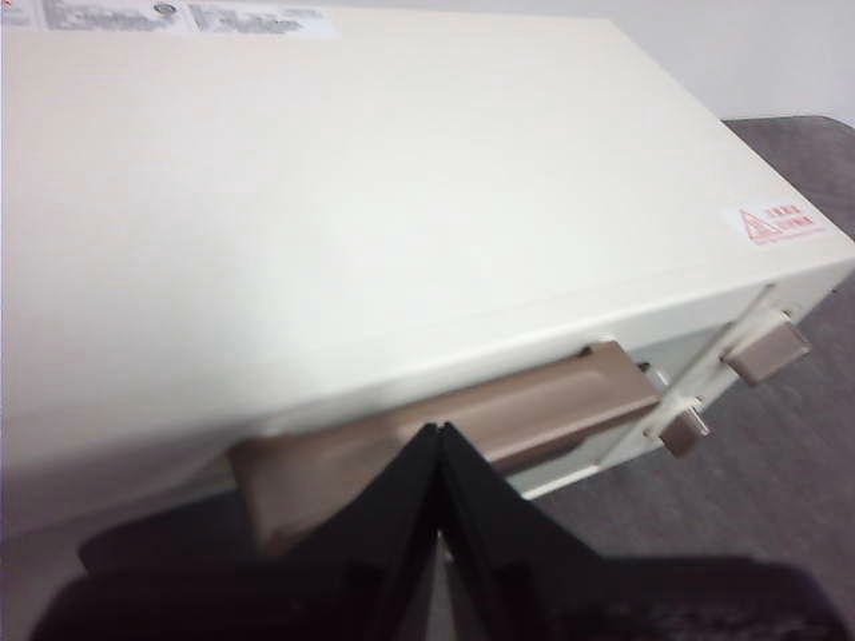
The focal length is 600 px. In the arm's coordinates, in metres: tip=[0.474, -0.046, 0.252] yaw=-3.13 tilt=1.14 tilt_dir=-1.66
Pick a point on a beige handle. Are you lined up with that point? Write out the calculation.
Beige handle: pixel (527, 417)
Where the gripper would land, going straight down: (419, 521)
Offset right in the picture ≈ 0.034 m
Offset up in the picture ≈ 0.042 m
Picture right, in the arm's axes = (cos(yaw), sin(yaw)) = (cos(-3.13), sin(-3.13)) = (-1.000, -0.012)
Picture up, in the arm's axes = (-sin(yaw), cos(yaw)) = (0.012, -1.000)
Move = offset right × picture right + offset up × picture up = 0.034 × (-1.000, -0.012) + 0.042 × (0.012, -1.000) = (-0.033, -0.042) m
Goal = tip + move = (0.474, -0.046) + (-0.033, -0.042) = (0.441, -0.088) m
Distance to move = √((-0.033)² + (-0.042)²) = 0.053 m
Lined up (within 0.02 m)? 0.053 ≥ 0.02, so no
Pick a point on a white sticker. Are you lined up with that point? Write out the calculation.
White sticker: pixel (764, 226)
Where the gripper would land, going straight down: (419, 521)
Offset right in the picture ≈ 0.146 m
Offset up in the picture ≈ 0.144 m
Picture right, in the arm's axes = (cos(yaw), sin(yaw)) = (cos(-3.13), sin(-3.13)) = (-1.000, -0.012)
Picture up, in the arm's axes = (-sin(yaw), cos(yaw)) = (0.012, -1.000)
Move = offset right × picture right + offset up × picture up = 0.146 × (-1.000, -0.012) + 0.144 × (0.012, -1.000) = (-0.144, -0.146) m
Goal = tip + move = (0.474, -0.046) + (-0.144, -0.146) = (0.330, -0.192) m
Distance to move = √((-0.144)² + (-0.146)²) = 0.205 m
Lined up (within 0.02 m)? 0.205 ≥ 0.02, so no
